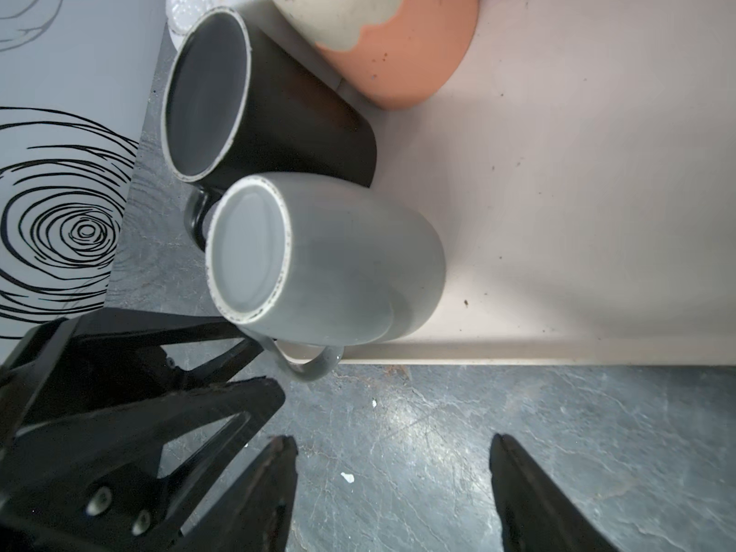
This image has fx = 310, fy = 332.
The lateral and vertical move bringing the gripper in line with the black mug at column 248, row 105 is 6 cm to the left and 9 cm up.
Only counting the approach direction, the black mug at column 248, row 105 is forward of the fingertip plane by 9 cm.
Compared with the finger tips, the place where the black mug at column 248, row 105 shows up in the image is higher.
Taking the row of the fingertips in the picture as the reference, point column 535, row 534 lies below it.
